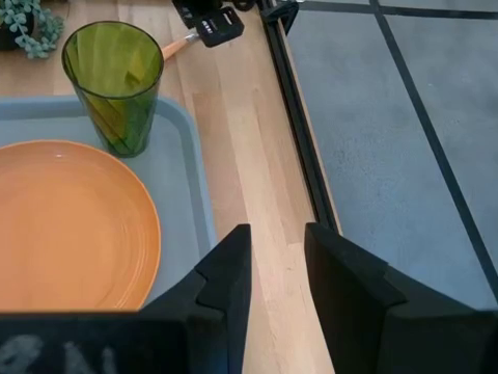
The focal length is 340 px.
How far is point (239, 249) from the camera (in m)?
0.09
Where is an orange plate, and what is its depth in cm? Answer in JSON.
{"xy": [37, 229], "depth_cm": 38.3}
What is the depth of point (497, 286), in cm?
146.4
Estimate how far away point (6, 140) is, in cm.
41.6
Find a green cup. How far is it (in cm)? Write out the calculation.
Position in the image: (111, 53)
Edge pixels: (92, 24), (150, 128)
Size in the image = √((150 − 92)² + (128 − 24)²) = 119 px
True size ≈ 12.3 cm
Depth = focal length × true size ÷ size in the image = 340 × 12.3 ÷ 119 = 35.1 cm
